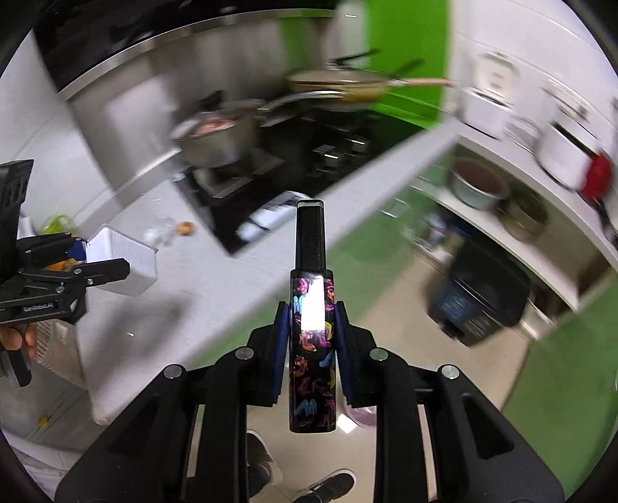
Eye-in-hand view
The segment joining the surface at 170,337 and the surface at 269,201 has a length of 31 cm.
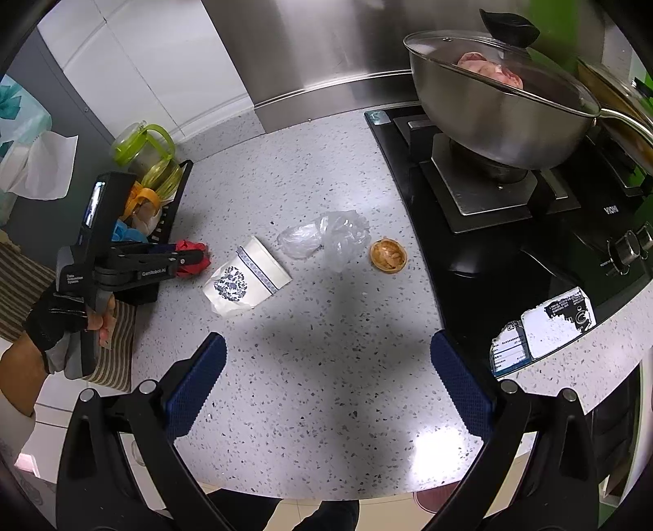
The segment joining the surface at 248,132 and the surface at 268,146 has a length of 6 cm.
